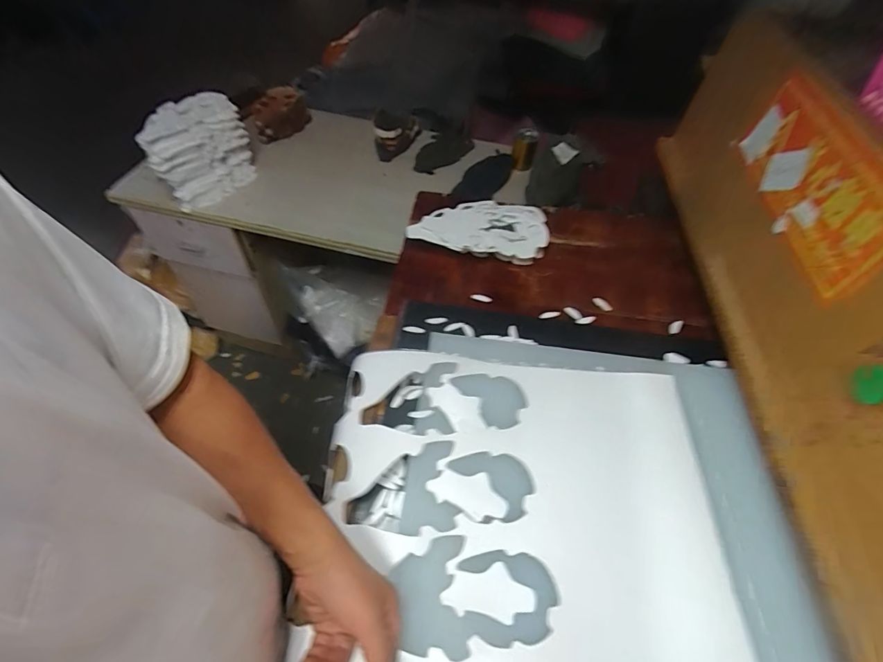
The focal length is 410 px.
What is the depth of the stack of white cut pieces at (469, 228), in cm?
79.2
